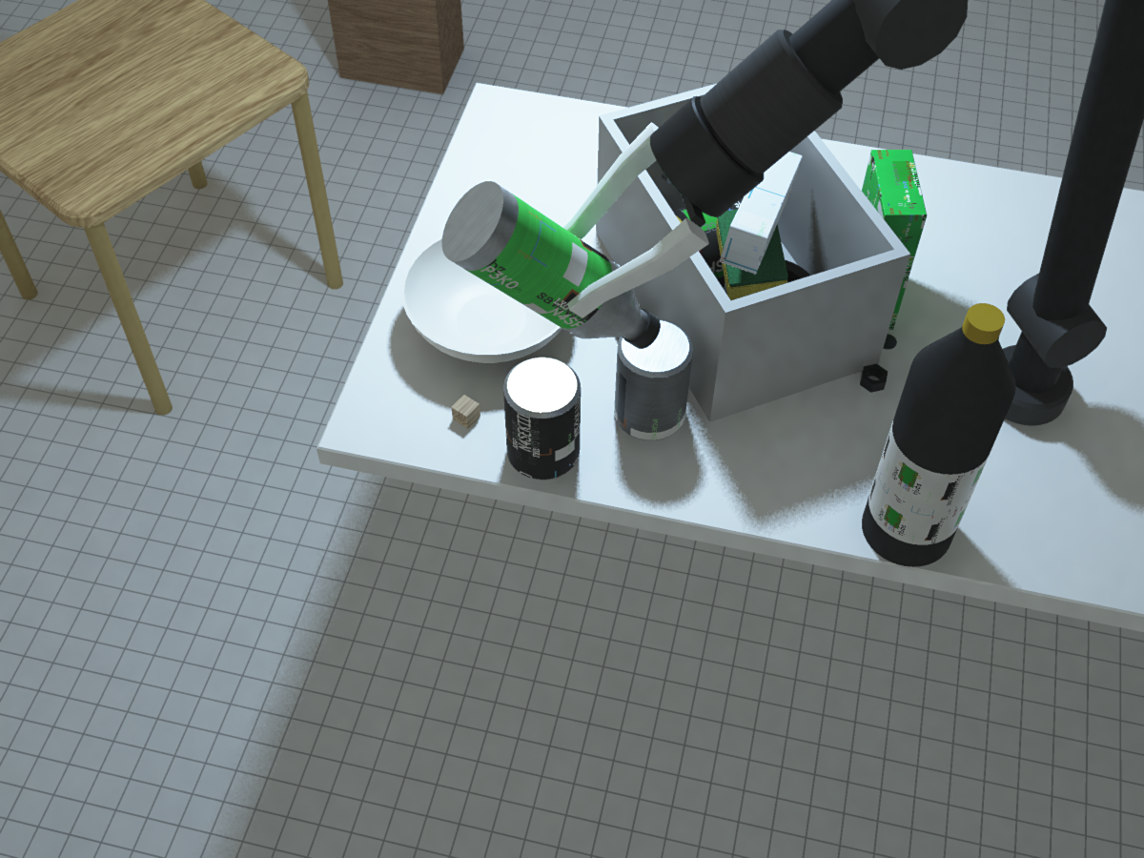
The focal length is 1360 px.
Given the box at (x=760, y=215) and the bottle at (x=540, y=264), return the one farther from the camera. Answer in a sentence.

Of the box at (x=760, y=215) and the bottle at (x=540, y=264), the more remote from the camera is the box.

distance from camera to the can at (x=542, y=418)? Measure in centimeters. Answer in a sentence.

The distance between the lens and the can at (x=542, y=418) is 128 centimeters.

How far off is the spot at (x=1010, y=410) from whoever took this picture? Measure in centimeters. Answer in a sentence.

From the viewpoint of this photo, the spot at (x=1010, y=410) is 140 centimeters away.

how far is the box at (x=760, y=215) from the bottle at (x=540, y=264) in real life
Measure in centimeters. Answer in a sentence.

distance from the bottle at (x=540, y=264) to the box at (x=760, y=215) is roughly 40 centimeters

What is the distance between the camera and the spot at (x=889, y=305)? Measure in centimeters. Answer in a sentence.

The range from the camera to the spot at (x=889, y=305) is 138 centimeters.

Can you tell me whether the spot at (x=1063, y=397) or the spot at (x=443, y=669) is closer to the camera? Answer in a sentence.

The nearer to the camera, of the spot at (x=1063, y=397) and the spot at (x=443, y=669), is the spot at (x=1063, y=397).

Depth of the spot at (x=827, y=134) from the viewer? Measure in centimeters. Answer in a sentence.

In camera coordinates, the spot at (x=827, y=134) has a depth of 267 centimeters.

